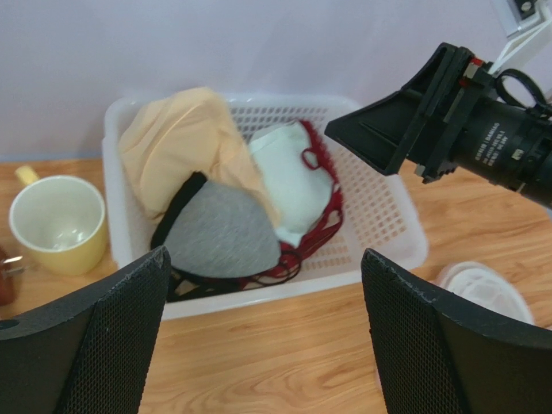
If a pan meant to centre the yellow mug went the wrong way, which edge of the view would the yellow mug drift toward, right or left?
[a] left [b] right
a
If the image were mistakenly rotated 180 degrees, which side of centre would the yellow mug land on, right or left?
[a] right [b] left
a
